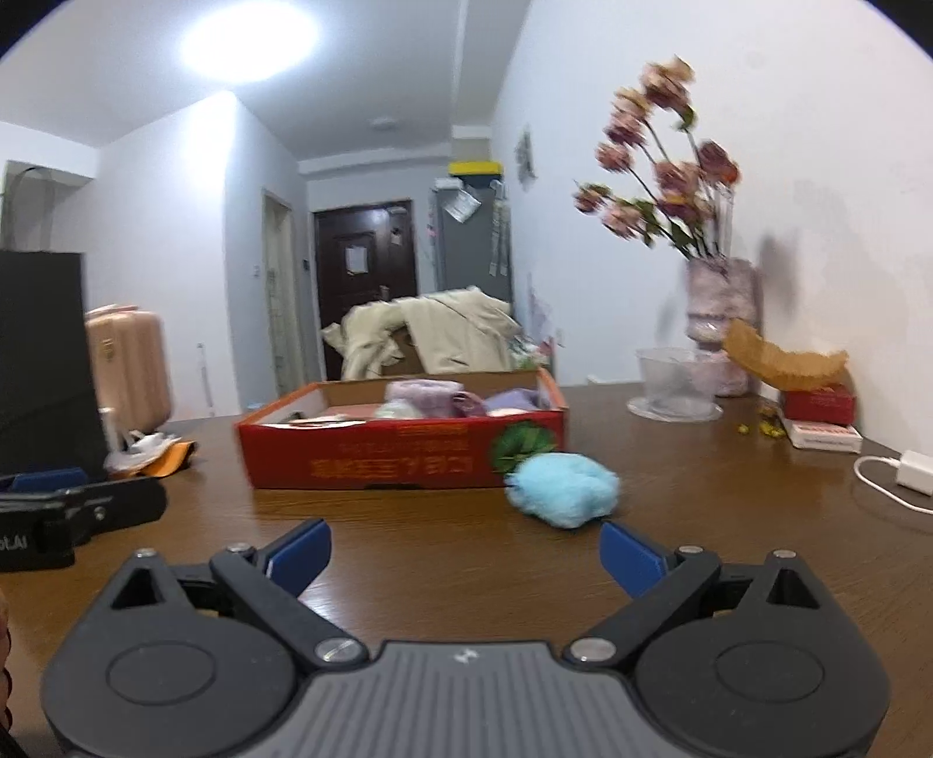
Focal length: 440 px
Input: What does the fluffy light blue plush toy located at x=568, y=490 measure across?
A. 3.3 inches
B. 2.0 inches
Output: A
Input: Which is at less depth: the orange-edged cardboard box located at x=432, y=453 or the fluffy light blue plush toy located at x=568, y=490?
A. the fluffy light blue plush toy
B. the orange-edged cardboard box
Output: A
